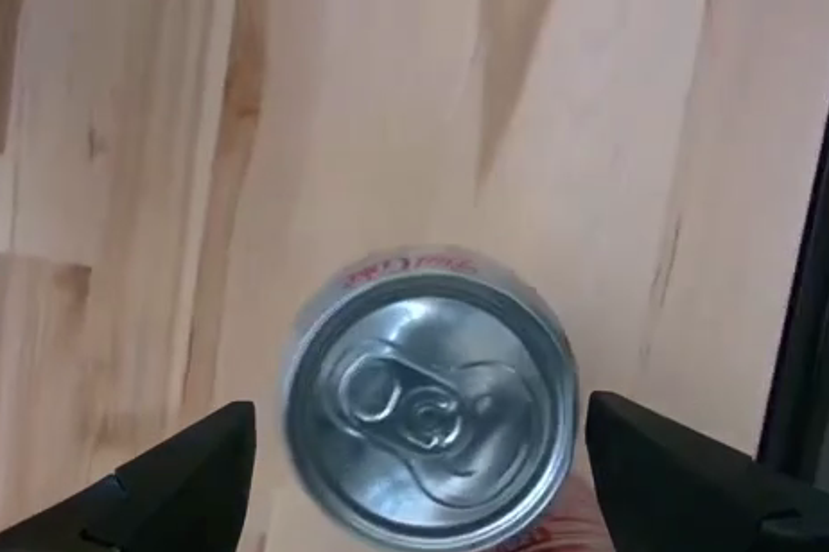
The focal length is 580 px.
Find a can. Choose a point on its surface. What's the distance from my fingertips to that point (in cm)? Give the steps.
Where the fingertips would meet: at (407, 428), depth: about 11.0 cm
Can: at (431, 379), depth: about 11.1 cm
Ahead = object depth - fingertip depth = 11.1 - 11.0 = 0.1 cm
Right of the fingertips: about 0.5 cm
Down from the fingertips: about -0.9 cm
Total distance = sqrt(ahead^2 + right^2 + down^2) = sqrt(0.1^2 + 0.5^2 + (-0.9)^2) = 1.0 cm
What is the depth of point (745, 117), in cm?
21.8
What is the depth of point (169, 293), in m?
0.236
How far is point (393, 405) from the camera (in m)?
0.111
